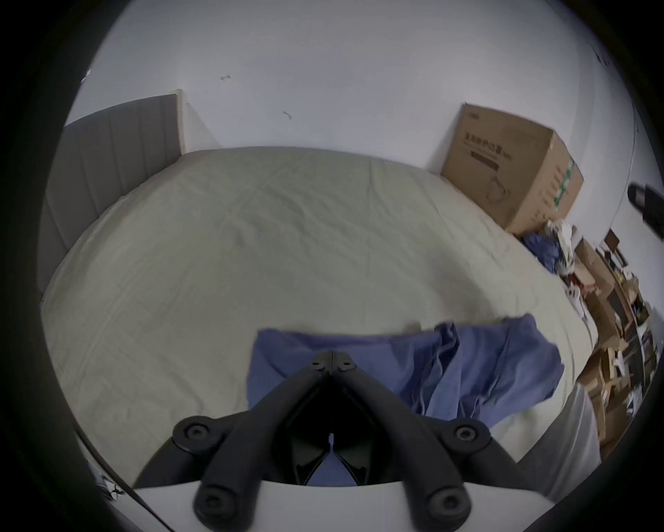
* **more distant: the blue cloth at (467, 364) or pixel (293, 257):** Pixel (293, 257).
